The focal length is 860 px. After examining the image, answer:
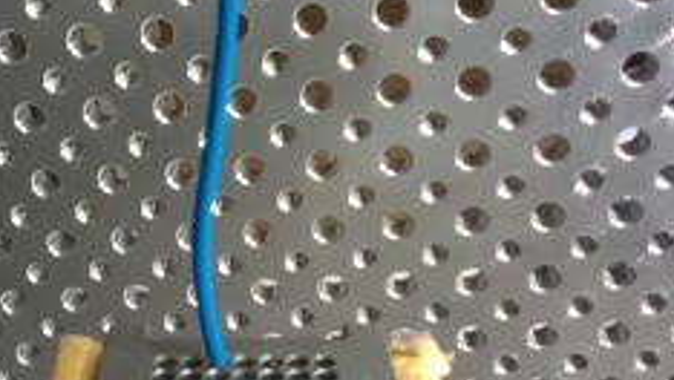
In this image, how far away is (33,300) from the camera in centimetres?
26.1

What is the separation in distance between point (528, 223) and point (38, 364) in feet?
0.52

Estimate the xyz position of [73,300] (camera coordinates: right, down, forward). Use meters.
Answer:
(-0.082, 0.035, 0.264)

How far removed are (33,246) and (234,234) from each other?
0.06 meters

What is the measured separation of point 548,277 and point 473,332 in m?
0.03

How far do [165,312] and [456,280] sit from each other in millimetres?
88

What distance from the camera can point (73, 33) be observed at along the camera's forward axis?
226 mm

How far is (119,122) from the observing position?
9.26 inches

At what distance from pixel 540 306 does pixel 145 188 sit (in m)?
0.12

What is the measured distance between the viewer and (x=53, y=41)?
226 mm

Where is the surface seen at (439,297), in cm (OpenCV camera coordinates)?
(3.0, 3.2, 25.9)

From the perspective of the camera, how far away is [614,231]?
9.80 inches

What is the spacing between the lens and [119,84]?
23.1 cm

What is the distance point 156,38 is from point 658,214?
5.62 inches

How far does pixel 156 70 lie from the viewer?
0.23 metres

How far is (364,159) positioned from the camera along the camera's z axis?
240 millimetres

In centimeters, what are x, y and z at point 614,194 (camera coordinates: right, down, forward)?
(7.4, 0.2, 24.4)

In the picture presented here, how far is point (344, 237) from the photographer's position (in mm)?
251
